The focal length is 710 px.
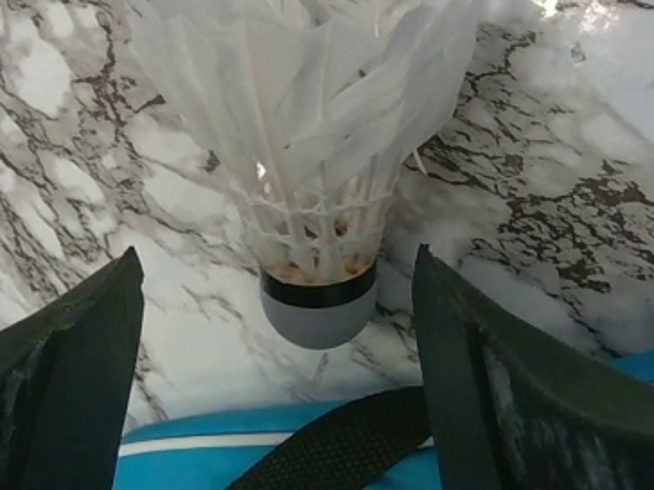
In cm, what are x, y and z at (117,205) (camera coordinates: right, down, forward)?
(-6.0, -1.1, 20.1)

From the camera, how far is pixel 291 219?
13.6cm

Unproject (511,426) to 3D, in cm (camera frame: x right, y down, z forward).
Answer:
(2.1, 2.0, 8.1)

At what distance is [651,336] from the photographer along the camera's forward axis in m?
0.148

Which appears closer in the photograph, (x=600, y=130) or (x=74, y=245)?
(x=600, y=130)

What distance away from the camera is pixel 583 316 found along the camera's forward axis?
0.153 m

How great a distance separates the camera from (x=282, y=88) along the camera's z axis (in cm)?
10.8

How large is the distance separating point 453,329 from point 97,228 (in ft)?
0.431

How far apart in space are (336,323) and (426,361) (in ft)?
0.085

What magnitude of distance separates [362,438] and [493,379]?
78mm

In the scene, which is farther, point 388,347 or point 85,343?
point 388,347

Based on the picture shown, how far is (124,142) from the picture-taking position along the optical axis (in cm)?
19.4

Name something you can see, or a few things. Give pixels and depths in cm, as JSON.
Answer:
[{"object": "white feather shuttlecock", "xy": [309, 124], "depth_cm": 11.4}]

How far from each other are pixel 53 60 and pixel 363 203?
4.57 inches

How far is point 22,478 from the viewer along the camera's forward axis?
0.285 ft

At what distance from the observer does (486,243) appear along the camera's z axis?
0.157 meters

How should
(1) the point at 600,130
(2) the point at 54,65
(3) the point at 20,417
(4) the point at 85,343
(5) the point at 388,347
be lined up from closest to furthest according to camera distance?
(3) the point at 20,417, (4) the point at 85,343, (1) the point at 600,130, (5) the point at 388,347, (2) the point at 54,65

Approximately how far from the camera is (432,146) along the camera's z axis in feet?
0.514
